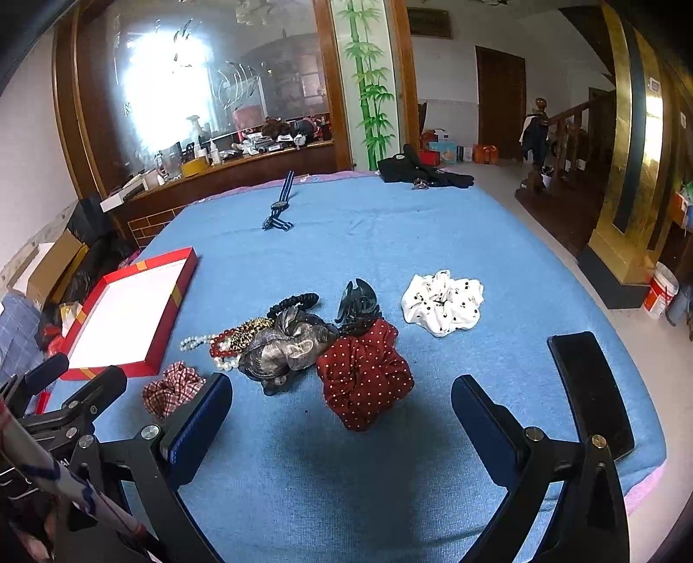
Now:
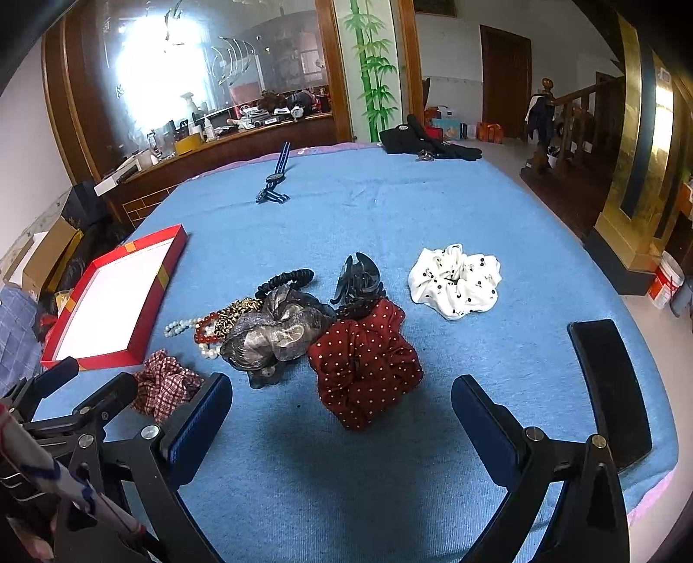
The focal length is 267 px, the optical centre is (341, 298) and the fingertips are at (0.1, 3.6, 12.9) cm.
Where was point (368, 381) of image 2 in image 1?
[366, 387]
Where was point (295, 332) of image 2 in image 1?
[306, 345]
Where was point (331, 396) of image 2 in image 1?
[335, 400]
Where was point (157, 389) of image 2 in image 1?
[177, 396]
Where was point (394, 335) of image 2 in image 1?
[389, 350]
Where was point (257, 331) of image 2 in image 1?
[273, 344]
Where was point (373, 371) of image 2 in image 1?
[371, 378]
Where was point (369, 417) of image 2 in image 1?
[367, 417]
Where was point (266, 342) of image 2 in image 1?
[281, 354]
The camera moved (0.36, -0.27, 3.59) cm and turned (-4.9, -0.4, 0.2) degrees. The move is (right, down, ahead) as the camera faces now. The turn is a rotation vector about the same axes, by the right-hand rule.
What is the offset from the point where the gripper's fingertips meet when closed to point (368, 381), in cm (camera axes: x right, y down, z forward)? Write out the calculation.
Match in image 1: (366, 387)
Lens distortion: small
Corrected for the turn = (366, 387) rotated by (4.9, 0.4, -0.2) degrees = (368, 362)
Parallax in y = 362 − 381 = -19 px
Pixels from centre = 362 − 298 = 64 px
Depth = (focal length × move down − pixels from centre × move ahead) / parallax = (267 × (-0.27) − 64 × 3.59) / (-19) = (-72.09 − 229.76) / (-19) = -301.85 / (-19) = 15.9 cm
Right of the camera ≈ 1.6 cm
Down from the camera ≈ 5.1 cm
From the fingertips = (right, down, depth) − fingertips = (1.6, 5.1, 15.9) − (0.1, 3.6, 12.9) = (1.5, 1.5, 3.0) cm
Between the fingers? no
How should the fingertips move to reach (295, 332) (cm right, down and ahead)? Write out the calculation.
Match in image 1: (306, 345)
Lens distortion: small
Corrected for the turn = (306, 345) rotated by (4.9, 0.4, -0.2) degrees = (308, 322)
Parallax in x = 308 − 295 = 13 px
Pixels from centre = 308 − 341 = -33 px
Depth = (focal length × move right − pixels from centre × move ahead) / parallax = (267 × 0.36 − (-33) × 3.59) / 13 = (96.12 − (-118.47)) / 13 = 214.59 / 13 = 16.5 cm
Right of the camera = (x − centre x) × depth / focal length = (295 − 341) × 16.5 / 267 = -2.8 cm
Down from the camera = (y − centre y) × depth / focal length = (332 − 298) × 16.5 / 267 = 2.1 cm
From the fingertips = (right, down, depth) − fingertips = (-2.8, 2.1, 16.5) − (0.1, 3.6, 12.9) = (-2.9, -1.5, 3.6) cm
Between the fingers? no
